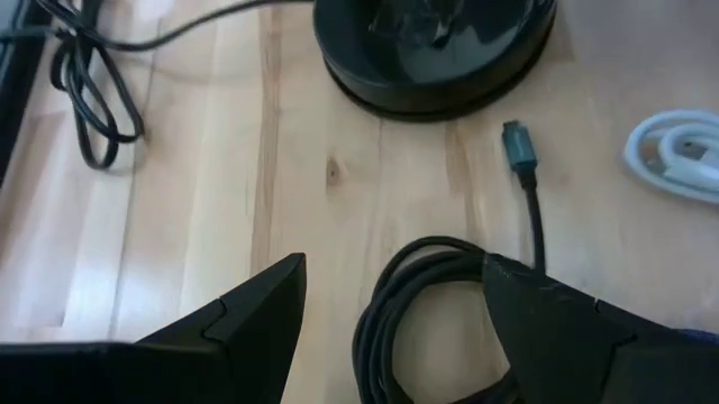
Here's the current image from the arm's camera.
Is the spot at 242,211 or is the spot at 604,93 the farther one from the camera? the spot at 242,211
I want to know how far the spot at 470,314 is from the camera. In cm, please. 16.1 centimetres
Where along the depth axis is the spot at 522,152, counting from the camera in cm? 16.3 centimetres
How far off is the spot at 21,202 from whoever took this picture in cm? 27.1 centimetres
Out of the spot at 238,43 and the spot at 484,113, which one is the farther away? the spot at 238,43
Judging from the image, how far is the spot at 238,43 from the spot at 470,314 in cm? 22.8 centimetres
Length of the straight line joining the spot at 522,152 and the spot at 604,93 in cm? 5.1 centimetres
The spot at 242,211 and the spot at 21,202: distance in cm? 19.5 centimetres
